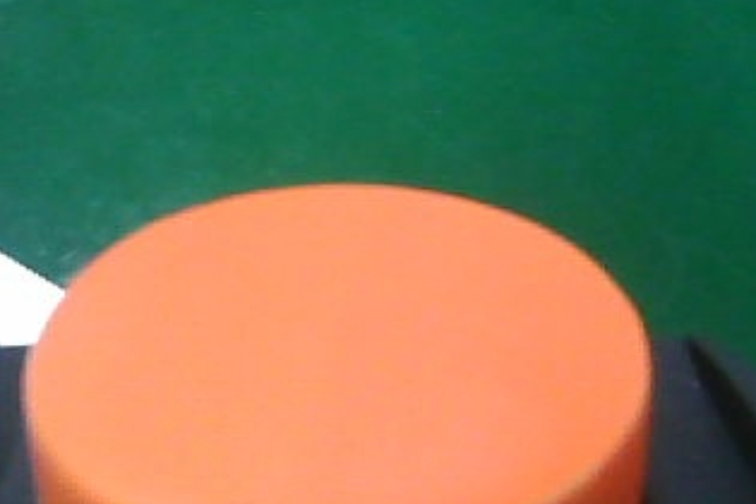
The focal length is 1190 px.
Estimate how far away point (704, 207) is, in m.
0.422
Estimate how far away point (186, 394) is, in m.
0.080
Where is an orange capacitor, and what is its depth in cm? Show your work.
Location: (337, 418)
Edges: (34, 454), (644, 454)
Apparent size = 644 - 34 = 610 px
True size ~ 4.1 cm
Depth = focal length * true size / apparent size = 1190 * 4.1 / 610 = 8.0 cm
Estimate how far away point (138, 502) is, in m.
0.073
